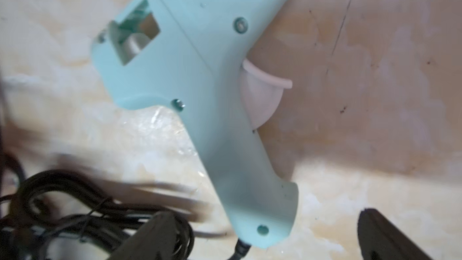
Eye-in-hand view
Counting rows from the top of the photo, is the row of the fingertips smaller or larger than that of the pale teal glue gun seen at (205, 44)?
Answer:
larger
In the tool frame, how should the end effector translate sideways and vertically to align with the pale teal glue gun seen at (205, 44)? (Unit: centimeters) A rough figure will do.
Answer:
2 to the left, 7 up
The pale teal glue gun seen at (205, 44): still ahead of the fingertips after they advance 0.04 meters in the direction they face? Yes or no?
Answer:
no
